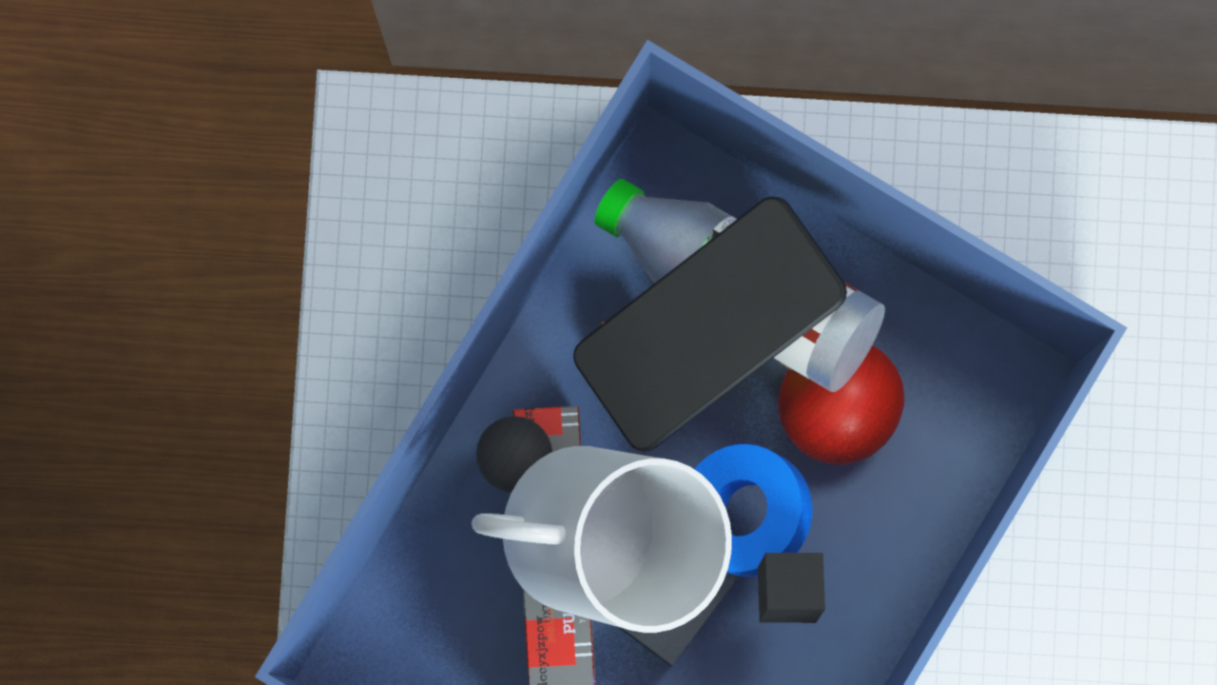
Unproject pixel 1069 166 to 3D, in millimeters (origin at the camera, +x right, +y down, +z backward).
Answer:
(268, -102, -2189)

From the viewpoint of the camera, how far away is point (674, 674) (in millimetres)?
2154

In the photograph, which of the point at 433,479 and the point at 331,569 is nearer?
the point at 331,569

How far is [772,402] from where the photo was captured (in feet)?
7.122

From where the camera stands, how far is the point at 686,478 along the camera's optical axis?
198.3 centimetres

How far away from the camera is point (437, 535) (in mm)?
2163

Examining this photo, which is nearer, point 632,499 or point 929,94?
point 632,499

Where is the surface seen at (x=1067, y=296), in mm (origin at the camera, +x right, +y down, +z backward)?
(245, -25, -2009)

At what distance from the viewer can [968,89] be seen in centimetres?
291.7

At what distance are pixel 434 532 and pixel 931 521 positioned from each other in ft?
0.937

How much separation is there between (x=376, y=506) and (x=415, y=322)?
0.184 meters

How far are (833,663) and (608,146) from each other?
1.064ft

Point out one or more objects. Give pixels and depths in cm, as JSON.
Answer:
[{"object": "phone", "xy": [709, 323], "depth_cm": 203.8}, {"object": "ball", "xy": [511, 450], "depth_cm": 202.8}]

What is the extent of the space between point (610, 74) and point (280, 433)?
38.1 cm

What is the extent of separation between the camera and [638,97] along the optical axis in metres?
2.106

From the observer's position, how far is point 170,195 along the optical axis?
295.2 centimetres

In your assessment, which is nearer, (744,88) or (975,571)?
(975,571)

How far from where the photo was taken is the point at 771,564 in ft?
6.693
